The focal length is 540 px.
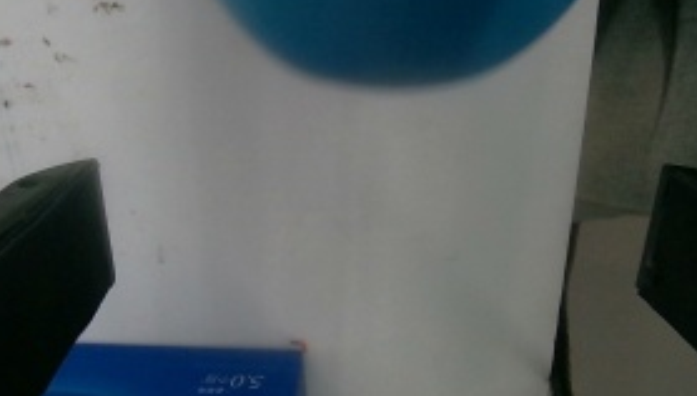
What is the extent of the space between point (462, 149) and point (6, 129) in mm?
235

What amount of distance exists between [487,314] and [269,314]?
12.1 centimetres

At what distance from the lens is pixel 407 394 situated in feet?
1.076

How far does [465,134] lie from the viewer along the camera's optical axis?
0.270m

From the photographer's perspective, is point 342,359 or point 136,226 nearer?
point 136,226

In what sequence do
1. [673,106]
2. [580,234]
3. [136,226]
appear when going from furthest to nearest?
1. [580,234]
2. [673,106]
3. [136,226]

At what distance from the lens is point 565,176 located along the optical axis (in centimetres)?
27.7

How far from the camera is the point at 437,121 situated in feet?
0.877

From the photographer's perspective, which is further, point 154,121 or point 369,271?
point 369,271

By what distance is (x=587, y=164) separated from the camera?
0.388 meters

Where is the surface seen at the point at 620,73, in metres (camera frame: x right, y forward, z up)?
(0.185, 0.374, 0.085)

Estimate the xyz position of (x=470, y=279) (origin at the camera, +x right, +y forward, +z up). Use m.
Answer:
(0.065, 0.299, -0.043)

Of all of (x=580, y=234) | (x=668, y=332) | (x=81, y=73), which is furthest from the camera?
(x=668, y=332)

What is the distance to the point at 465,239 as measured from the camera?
29.1 centimetres

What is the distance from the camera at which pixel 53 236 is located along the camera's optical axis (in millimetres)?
75

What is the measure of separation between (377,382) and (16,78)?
257 mm

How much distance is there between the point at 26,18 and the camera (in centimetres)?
25.0

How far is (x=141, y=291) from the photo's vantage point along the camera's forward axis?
305mm

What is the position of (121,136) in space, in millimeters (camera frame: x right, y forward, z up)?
(-117, 271, 32)

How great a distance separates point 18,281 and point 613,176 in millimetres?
396

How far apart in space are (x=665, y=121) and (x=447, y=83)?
0.197 meters

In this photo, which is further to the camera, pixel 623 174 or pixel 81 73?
pixel 623 174

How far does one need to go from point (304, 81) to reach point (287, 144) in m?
0.033
